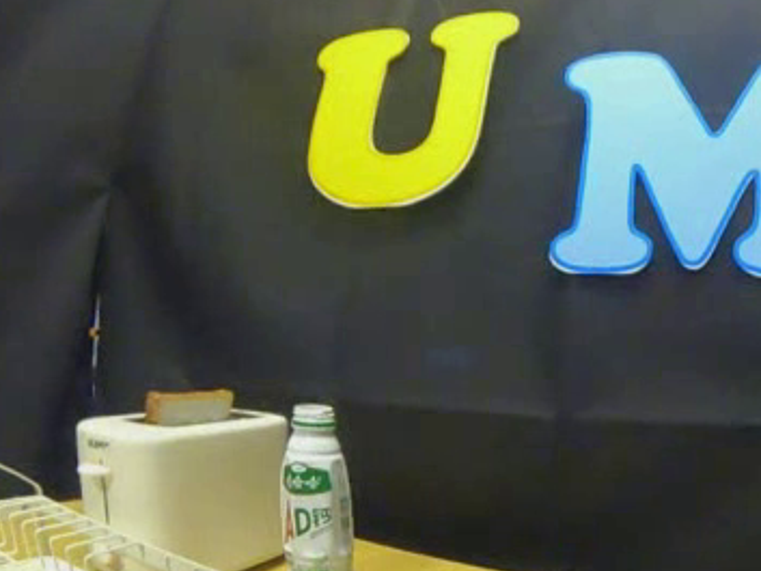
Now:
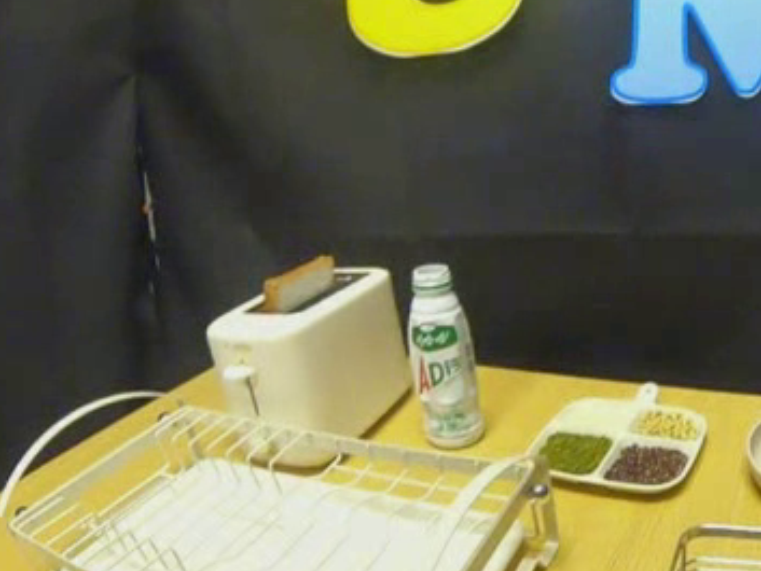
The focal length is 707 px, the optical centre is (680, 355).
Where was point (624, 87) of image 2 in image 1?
[565, 254]
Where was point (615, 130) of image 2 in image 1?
[553, 301]
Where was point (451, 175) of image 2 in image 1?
[386, 339]
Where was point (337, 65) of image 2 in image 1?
[291, 212]
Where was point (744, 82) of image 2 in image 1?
[691, 252]
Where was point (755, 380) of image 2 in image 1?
out of view
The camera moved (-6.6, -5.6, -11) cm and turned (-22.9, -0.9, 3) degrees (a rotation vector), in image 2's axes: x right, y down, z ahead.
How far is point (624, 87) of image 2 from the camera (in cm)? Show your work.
Same point in image 1: (565, 254)
Lens distortion: too large to triangulate
Depth ≈ 77.9 cm
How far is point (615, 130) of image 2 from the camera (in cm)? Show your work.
Same point in image 1: (553, 301)
Lens distortion: too large to triangulate
Depth ≈ 80.1 cm
